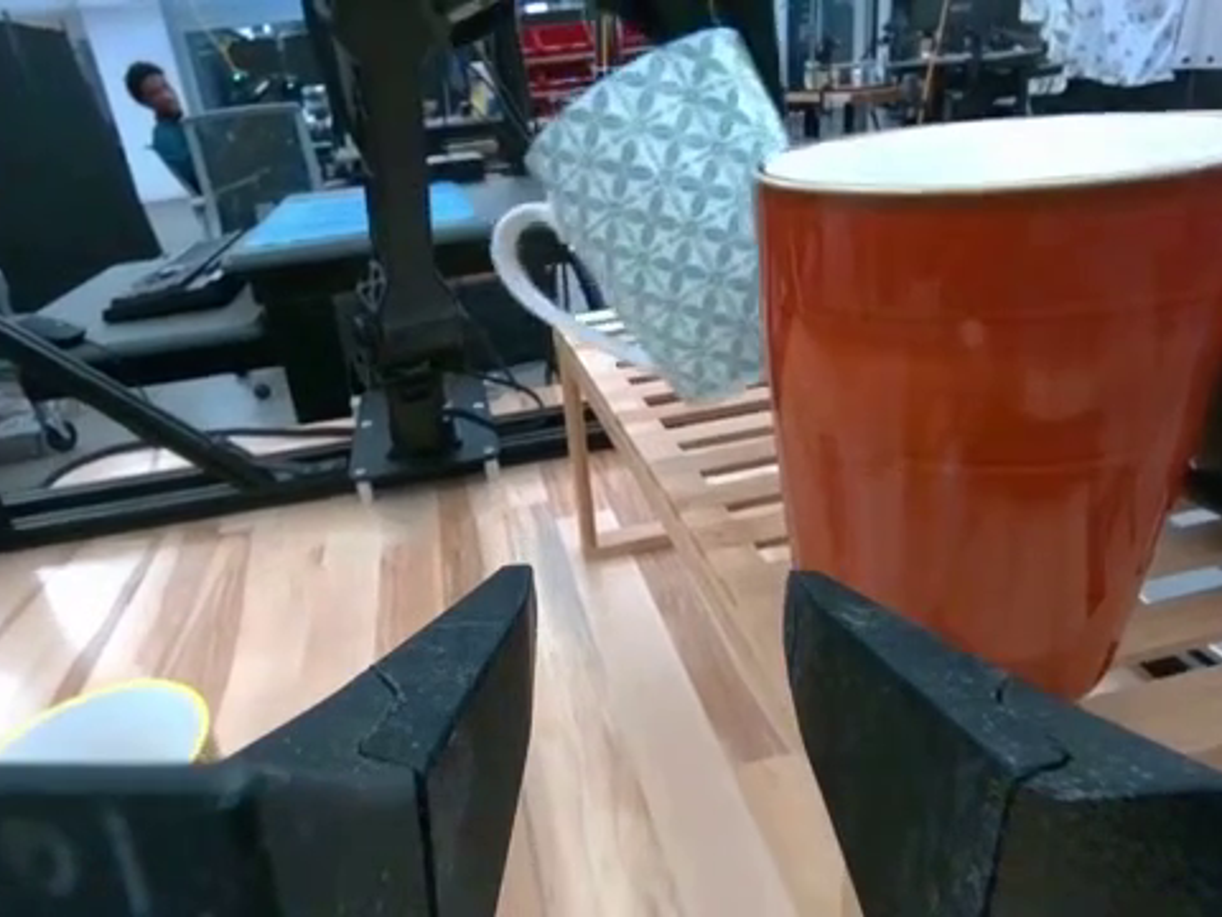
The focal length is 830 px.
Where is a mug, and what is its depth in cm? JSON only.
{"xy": [1009, 258], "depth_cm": 14.2}
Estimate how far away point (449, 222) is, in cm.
117.3
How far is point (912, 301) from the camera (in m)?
0.15
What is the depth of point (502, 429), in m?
0.82
